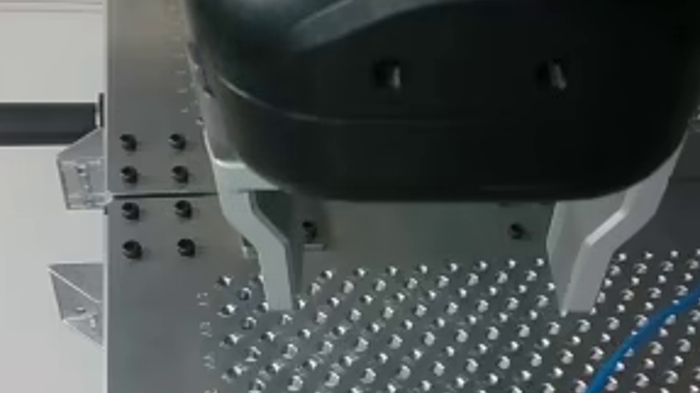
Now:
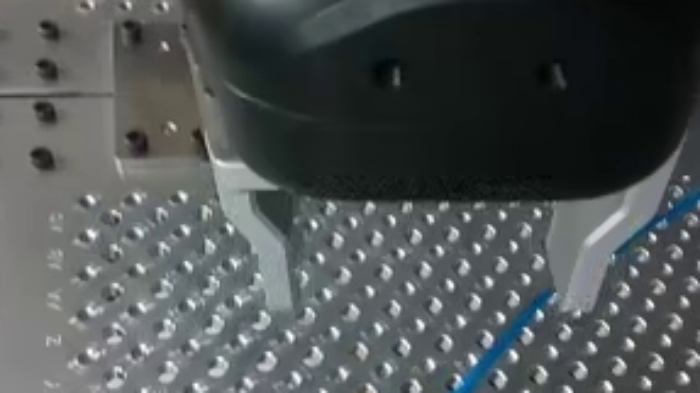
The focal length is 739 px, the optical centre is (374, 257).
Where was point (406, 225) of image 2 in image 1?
[475, 296]
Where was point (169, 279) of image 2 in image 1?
[293, 343]
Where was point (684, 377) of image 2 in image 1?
out of view
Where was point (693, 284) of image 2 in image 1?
out of view
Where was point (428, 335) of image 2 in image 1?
[501, 386]
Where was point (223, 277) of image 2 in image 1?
[335, 341]
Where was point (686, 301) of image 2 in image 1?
out of view
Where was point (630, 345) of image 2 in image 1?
out of view
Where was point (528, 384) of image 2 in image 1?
out of view
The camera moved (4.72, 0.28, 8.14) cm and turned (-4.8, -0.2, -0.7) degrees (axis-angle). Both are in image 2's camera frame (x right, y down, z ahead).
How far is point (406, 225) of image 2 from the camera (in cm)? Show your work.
Same point in image 1: (475, 296)
Lens distortion: small
With the camera's turn undone = (475, 296) rotated by (4.8, 0.2, 0.7) degrees = (477, 235)
Shift in x = 477 - 406 = 71 px
Pixels from centre = 477 - 374 = 103 px
Depth = (focal length * move right - pixels from centre * move ahead) / shift = (739 * 4.72 - 103 * 8.14) / 71 = (3488.08 - 838.42) / 71 = 2649.66 / 71 = 37.3 cm
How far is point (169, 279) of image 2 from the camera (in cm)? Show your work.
Same point in image 1: (293, 343)
Lens distortion: small
With the camera's turn undone = (293, 343) rotated by (4.8, 0.2, 0.7) degrees = (295, 280)
Shift in x = 295 - 169 = 126 px
Pixels from centre = 295 - 374 = -79 px
Depth = (focal length * move right - pixels from centre * move ahead) / shift = (739 * 4.72 - (-79) * 8.14) / 126 = (3488.08 - (-643.06)) / 126 = 4131.14 / 126 = 32.8 cm
